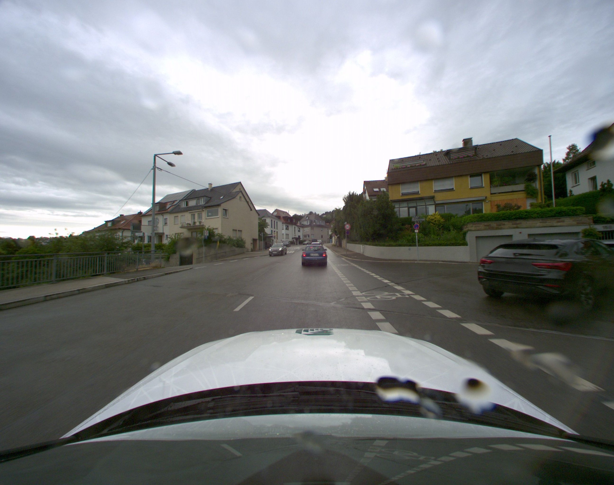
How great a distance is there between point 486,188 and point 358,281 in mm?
21703

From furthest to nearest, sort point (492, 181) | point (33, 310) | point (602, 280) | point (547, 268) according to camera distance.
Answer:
point (492, 181), point (33, 310), point (602, 280), point (547, 268)

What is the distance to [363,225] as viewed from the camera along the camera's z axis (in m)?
24.7

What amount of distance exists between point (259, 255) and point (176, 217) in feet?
63.9

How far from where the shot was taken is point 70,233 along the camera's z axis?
53.4 feet

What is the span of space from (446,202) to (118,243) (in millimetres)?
28349

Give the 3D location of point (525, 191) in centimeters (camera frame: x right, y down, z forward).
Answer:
(2018, -462, 2162)

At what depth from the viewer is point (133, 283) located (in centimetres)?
1049

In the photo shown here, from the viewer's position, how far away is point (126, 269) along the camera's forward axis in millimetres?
15147

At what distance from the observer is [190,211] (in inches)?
1482

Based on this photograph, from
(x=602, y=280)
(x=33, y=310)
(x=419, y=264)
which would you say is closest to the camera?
(x=602, y=280)

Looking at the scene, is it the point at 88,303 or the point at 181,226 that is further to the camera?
the point at 181,226

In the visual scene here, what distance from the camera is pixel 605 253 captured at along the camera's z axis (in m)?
5.74

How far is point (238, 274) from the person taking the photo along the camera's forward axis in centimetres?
1223

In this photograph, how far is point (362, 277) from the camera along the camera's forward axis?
10097 millimetres

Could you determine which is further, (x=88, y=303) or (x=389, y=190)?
(x=389, y=190)

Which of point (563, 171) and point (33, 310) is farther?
point (563, 171)

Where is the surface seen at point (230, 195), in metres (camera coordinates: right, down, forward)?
(-13.09, -7.37, 37.17)

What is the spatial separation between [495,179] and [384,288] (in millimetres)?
22601

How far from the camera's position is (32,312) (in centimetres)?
576

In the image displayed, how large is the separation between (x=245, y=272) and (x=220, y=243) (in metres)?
19.5

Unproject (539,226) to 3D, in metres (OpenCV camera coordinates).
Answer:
(16.40, -1.01, 16.48)

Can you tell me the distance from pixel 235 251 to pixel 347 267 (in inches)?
849
